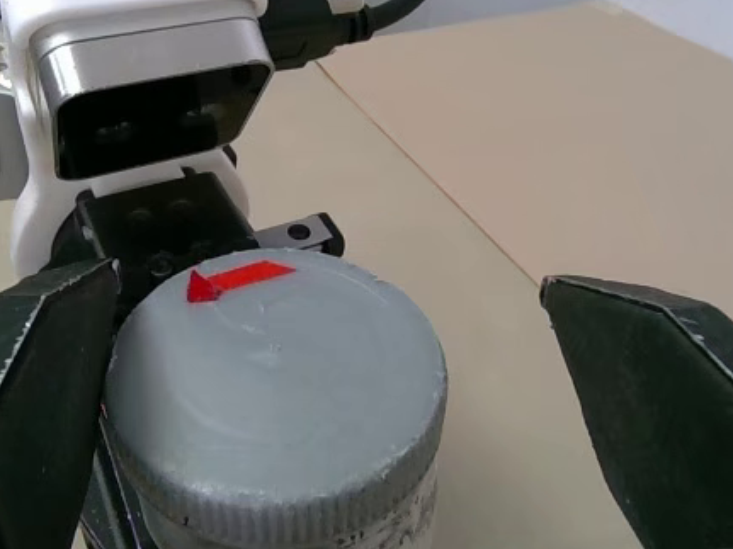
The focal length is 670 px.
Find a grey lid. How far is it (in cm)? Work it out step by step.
Pixel: (274, 412)
Opposite edges: (107, 400), (444, 400)
Size in pixels = 444 − 107 = 337 px
Actual size ≈ 4.6 cm
Depth = focal length × actual size / size in pixels = 670 × 4.6 / 337 = 9.1 cm
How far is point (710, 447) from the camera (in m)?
0.066
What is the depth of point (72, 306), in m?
0.076
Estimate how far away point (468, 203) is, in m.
0.481
